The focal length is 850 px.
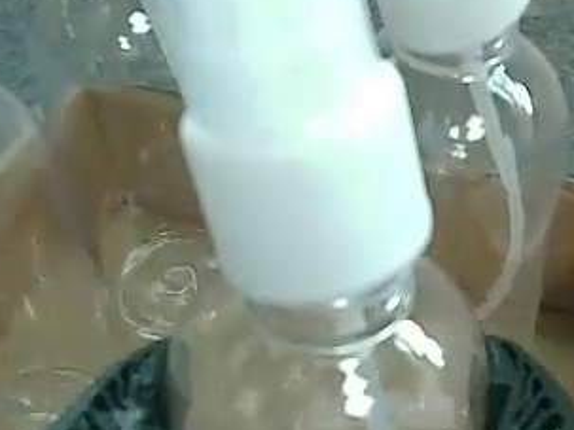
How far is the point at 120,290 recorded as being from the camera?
22.6 cm

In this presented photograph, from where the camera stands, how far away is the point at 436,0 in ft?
0.369

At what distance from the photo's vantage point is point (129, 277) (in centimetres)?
22.8

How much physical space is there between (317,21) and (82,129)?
0.163 m

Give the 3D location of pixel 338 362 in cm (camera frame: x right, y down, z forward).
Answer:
(0.6, 1.7, 9.7)

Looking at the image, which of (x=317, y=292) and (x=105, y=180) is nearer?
(x=317, y=292)

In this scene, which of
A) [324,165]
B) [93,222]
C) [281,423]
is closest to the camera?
[324,165]

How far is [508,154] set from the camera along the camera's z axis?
136 mm

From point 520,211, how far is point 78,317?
123 millimetres

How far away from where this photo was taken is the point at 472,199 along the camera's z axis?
5.66 inches

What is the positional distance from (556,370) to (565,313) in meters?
0.015

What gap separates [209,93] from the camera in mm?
76

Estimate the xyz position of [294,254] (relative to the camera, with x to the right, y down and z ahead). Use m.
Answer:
(0.001, 0.004, 0.084)

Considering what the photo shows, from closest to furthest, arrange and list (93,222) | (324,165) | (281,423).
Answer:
(324,165)
(281,423)
(93,222)

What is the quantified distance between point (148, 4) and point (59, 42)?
0.061ft

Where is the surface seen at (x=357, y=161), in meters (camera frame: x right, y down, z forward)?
(0.007, -0.005, 0.080)

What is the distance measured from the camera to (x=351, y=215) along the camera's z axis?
83mm

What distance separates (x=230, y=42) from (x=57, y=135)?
0.157 metres

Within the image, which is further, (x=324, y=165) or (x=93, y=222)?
(x=93, y=222)

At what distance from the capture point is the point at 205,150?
0.080 metres

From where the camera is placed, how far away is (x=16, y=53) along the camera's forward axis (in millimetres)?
309
